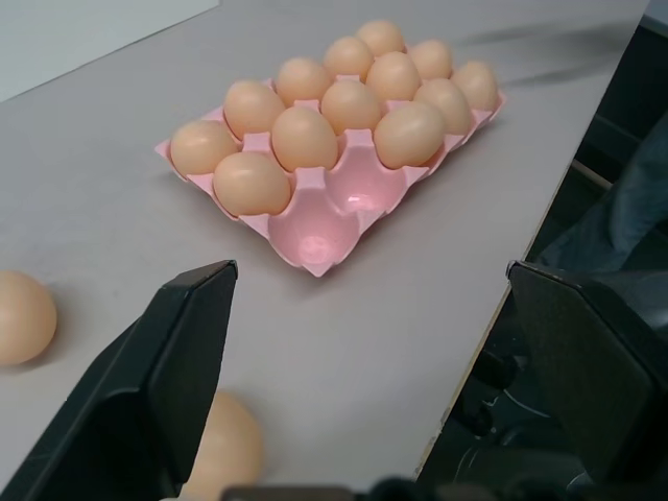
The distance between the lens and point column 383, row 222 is 0.268 metres.
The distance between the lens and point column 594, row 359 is 0.072 metres.
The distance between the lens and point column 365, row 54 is 0.303 metres.
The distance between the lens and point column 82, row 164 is 0.273 metres.
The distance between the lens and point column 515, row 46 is 0.420 metres.
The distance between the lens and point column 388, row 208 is 0.247 metres.
